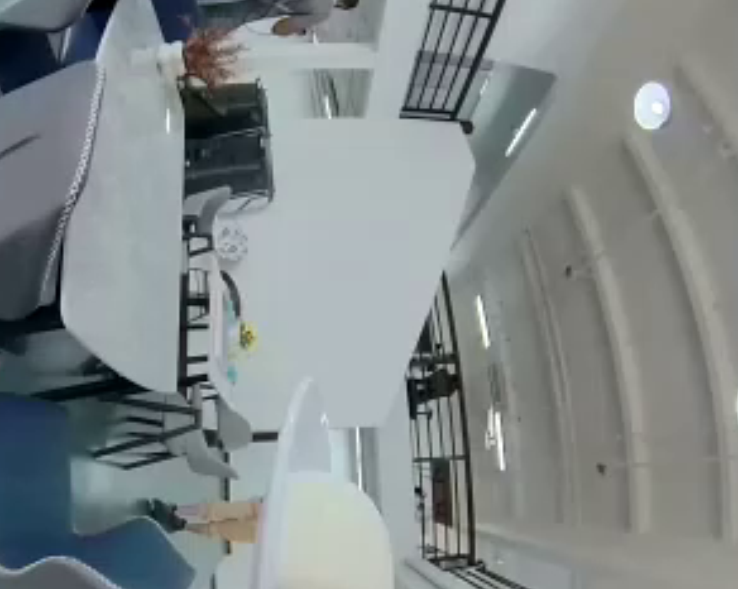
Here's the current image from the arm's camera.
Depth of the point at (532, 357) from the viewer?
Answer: 7.45 m
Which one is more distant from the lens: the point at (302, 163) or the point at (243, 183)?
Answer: the point at (302, 163)
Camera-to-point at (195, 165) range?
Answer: 3.56 m
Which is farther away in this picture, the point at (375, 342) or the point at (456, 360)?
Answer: the point at (456, 360)
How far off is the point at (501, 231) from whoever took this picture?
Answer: 8.01 m
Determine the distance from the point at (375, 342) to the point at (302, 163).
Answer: 2.34 m
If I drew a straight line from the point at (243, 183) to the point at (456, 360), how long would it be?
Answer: 3.94 m
